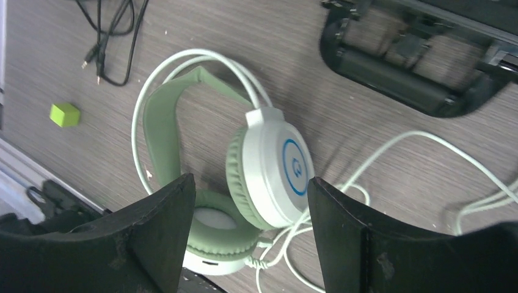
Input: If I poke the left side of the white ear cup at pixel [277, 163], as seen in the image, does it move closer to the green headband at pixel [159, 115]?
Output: no
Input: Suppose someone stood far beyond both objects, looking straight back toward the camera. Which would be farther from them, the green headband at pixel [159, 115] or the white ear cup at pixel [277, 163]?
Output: the white ear cup
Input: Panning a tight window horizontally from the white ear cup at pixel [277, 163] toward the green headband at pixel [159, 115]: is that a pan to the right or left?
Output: left
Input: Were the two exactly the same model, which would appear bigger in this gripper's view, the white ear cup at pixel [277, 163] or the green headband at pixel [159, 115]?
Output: the white ear cup
